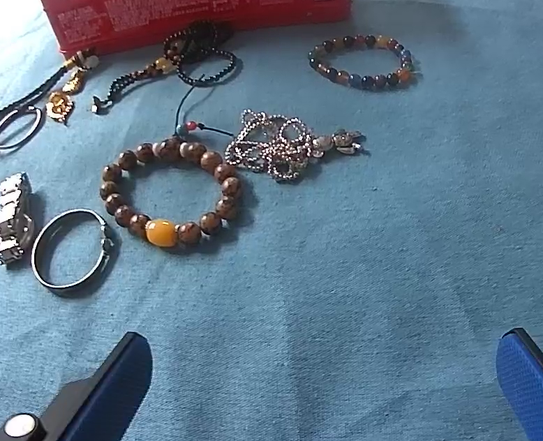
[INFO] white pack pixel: Not in view
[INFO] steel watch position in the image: <12, 219>
